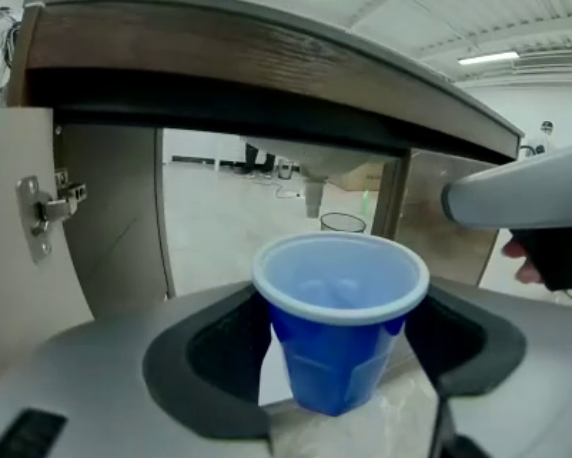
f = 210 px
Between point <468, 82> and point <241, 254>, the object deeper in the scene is point <468, 82>.
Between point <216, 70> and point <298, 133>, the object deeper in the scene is point <298, 133>.
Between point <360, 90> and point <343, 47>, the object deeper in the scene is point <360, 90>.
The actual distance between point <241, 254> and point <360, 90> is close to 1126 mm.
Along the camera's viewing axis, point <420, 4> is 1425 mm out.
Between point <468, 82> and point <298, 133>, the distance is 5698 mm.
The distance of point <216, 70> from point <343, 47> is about 106 mm.
